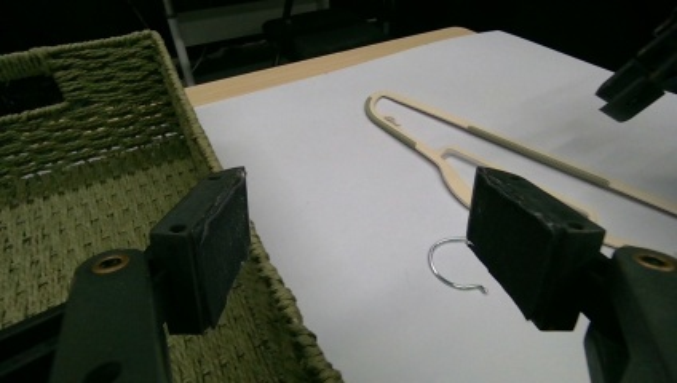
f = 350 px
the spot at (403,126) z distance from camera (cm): 42
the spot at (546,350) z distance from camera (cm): 23
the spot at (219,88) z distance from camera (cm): 51
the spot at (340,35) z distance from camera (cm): 119
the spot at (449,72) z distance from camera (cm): 53
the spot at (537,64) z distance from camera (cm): 56
